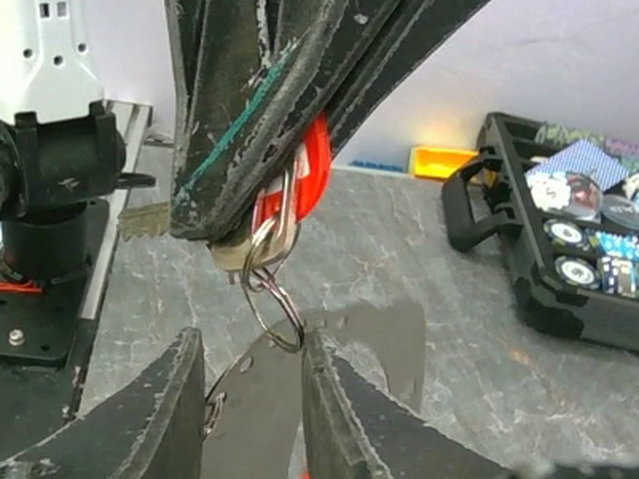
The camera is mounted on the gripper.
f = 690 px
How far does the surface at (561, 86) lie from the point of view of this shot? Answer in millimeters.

around 814mm

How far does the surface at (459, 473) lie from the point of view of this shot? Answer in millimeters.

around 73mm

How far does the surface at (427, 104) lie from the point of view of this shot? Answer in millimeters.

around 816mm

